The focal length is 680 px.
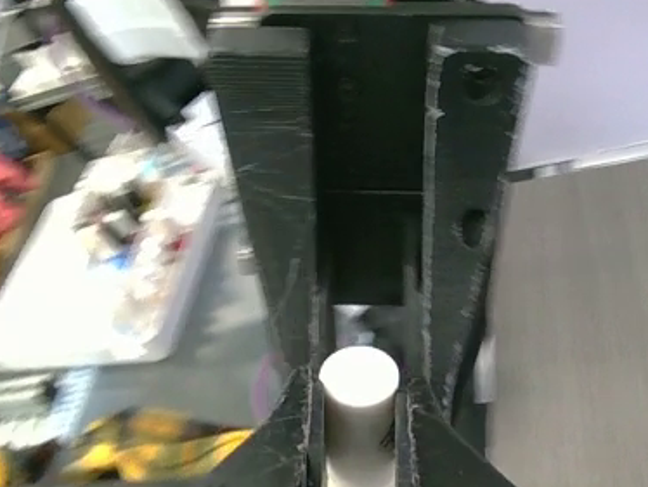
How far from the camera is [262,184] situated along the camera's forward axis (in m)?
0.16

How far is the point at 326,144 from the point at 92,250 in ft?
2.51

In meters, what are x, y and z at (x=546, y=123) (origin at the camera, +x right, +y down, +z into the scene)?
(0.246, -0.132, 0.745)

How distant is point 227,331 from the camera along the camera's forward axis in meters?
0.75

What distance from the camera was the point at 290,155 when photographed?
0.15 metres

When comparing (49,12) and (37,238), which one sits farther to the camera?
(37,238)

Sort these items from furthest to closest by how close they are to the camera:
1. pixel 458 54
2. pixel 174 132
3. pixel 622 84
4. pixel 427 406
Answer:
pixel 622 84 > pixel 174 132 > pixel 458 54 > pixel 427 406

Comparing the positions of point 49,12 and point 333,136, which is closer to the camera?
point 333,136

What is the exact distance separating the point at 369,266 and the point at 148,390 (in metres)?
0.59

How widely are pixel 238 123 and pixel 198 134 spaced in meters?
0.36

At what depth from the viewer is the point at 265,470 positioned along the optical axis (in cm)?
8.7

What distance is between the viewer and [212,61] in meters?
0.15

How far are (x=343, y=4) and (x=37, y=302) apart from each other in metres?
0.81

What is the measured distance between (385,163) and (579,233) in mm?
519

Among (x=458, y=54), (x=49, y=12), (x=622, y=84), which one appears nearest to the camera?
(x=458, y=54)

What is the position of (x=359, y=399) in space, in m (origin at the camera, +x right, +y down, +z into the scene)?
(0.007, 0.029, 0.123)

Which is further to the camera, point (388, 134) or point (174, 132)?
point (174, 132)

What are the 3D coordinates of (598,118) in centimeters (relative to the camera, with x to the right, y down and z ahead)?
(29.8, -13.6, 72.7)

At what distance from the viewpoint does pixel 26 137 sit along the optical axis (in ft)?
9.35

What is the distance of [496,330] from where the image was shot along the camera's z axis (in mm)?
608

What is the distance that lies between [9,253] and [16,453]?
2.21 metres

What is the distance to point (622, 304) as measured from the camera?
1.871 feet

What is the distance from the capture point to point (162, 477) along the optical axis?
56.4 cm
